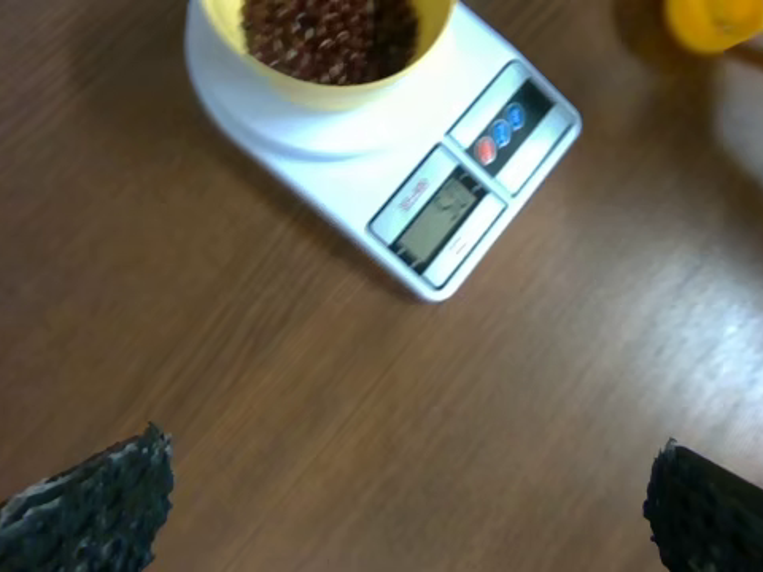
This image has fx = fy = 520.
[request] If the end effector travels 14 cm straight along where it's pointed, does it stop short of the small yellow plastic scoop at x=712, y=24? Answer yes or no.
[reply] yes
[request] Checking alignment with the small yellow plastic scoop at x=712, y=24: does the arm go left or right?
[reply] right
[request] how far is the scale at x=420, y=167 off the gripper centerline, left or right, in centimeters?
[reply] 0.1 cm right
[request] How far does the scale at x=420, y=167 lie from the point of view of this shot, in centimeters?
[reply] 29.5 cm
[request] Distance between end-effector fingertips and the bowl at x=334, y=97, in centimeters?
[reply] 19.7 cm
[request] Gripper vs the small yellow plastic scoop at x=712, y=24 in the camera picture: move up or move down to point straight at it?
[reply] up
[request] Vertically, in the gripper's view, how far is the scale at x=420, y=167 from the jaws' center line, in centimeters?
[reply] 0.3 cm up
